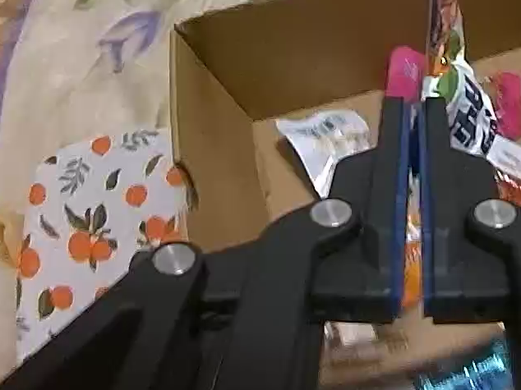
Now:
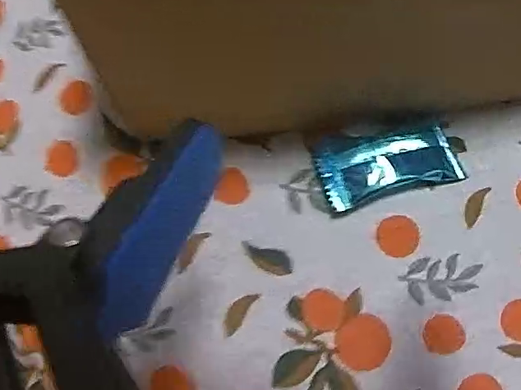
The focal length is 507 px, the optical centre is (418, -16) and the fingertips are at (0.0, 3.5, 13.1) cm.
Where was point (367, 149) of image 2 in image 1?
[458, 380]
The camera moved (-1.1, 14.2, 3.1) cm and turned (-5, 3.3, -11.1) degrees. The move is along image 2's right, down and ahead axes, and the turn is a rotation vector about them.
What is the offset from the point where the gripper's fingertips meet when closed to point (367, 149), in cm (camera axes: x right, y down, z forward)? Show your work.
Match in image 1: (458, 380)
Lens distortion: too large to triangulate
Estimated depth ~ 22.9 cm
Right of the camera ~ -2.4 cm
Down from the camera ~ 7.8 cm
From the fingertips = (right, down, depth) - fingertips = (-2.4, 7.8, 22.9) - (0.0, 3.5, 13.1) = (-2.4, 4.3, 9.8) cm
Is that point where the fingertips would close? no
